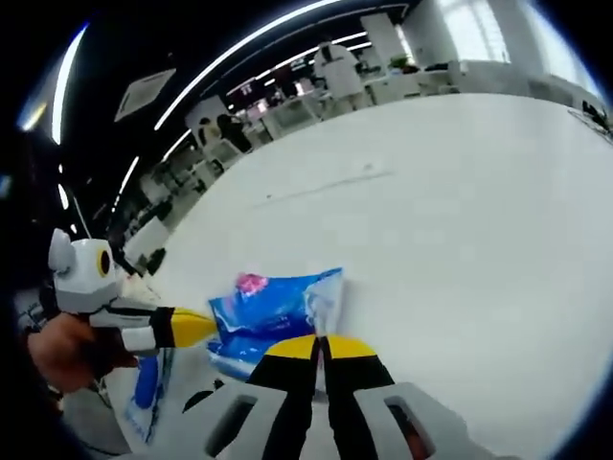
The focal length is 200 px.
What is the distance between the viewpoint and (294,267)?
228mm

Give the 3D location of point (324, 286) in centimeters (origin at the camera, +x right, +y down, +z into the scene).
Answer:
(0.6, 3.2, 13.6)

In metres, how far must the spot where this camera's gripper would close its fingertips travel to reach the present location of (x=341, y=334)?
0.03

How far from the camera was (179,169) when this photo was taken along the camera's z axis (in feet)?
12.67

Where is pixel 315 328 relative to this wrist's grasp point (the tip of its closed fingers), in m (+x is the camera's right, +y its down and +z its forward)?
(-0.011, 0.000, -0.010)

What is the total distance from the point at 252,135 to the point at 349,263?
10.314 feet

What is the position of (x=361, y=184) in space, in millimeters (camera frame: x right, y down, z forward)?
(70, -82, 292)

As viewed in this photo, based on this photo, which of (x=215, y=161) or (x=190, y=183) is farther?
(x=190, y=183)

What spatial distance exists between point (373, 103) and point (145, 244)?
10.615 ft

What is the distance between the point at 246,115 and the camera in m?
2.75

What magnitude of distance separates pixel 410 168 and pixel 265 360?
302mm

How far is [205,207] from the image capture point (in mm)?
618

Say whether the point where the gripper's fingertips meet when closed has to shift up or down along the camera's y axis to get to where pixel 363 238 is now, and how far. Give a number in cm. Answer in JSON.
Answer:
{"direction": "up", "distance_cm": 5.7}

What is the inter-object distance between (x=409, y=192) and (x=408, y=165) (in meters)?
0.07

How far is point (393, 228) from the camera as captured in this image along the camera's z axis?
0.20 metres

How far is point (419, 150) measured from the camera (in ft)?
0.97

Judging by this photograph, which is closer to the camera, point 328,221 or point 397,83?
point 328,221

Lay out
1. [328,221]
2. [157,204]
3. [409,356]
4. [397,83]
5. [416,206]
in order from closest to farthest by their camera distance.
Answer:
[409,356], [416,206], [328,221], [397,83], [157,204]

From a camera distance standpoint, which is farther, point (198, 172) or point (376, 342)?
point (198, 172)

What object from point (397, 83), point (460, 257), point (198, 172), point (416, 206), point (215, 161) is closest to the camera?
point (460, 257)

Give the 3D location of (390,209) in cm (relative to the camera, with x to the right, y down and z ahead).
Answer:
(8.9, -3.6, 22.8)

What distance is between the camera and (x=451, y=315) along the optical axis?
11.8cm

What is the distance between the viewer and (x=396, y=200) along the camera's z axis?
23.3cm

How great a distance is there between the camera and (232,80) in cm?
322.2

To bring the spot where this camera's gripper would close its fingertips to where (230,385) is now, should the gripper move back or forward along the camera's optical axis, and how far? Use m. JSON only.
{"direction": "back", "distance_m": 0.076}

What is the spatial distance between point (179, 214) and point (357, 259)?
458.0cm

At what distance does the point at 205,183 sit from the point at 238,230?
3.97m
